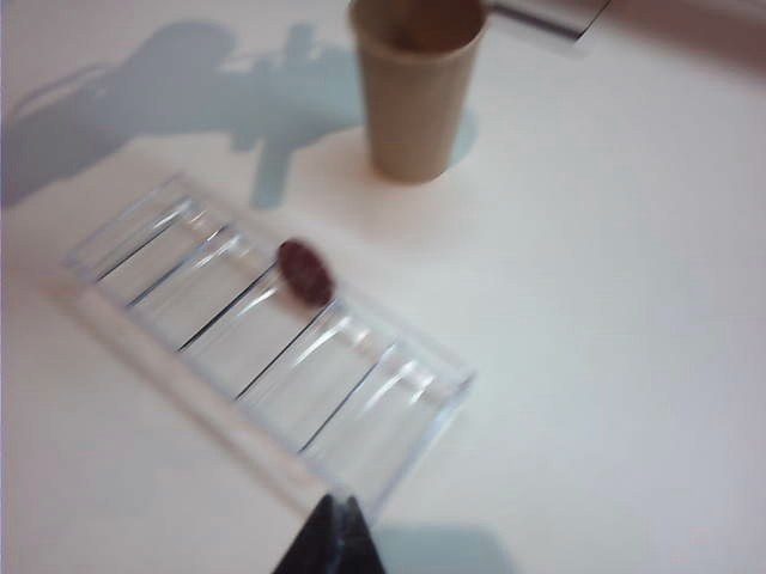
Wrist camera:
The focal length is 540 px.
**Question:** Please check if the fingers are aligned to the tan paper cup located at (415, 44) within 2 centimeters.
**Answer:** No

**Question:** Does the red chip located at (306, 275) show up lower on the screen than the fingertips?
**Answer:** No

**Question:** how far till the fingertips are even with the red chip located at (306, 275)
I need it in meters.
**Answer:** About 0.16 meters

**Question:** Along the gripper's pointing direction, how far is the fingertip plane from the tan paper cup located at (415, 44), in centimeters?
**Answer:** About 29 centimeters

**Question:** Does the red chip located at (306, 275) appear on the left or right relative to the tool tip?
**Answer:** Left

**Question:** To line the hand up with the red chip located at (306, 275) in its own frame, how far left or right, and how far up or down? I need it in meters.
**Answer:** 0.03 meters to the left and 0.05 meters down

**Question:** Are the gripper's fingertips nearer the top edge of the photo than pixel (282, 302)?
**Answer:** No

